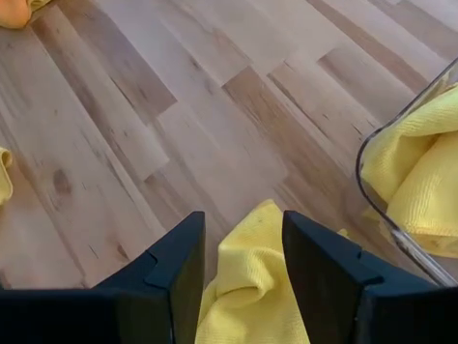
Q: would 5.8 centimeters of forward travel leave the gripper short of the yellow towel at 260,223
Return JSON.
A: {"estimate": true}
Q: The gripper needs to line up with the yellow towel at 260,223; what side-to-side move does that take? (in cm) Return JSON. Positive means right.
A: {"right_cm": 2.5}
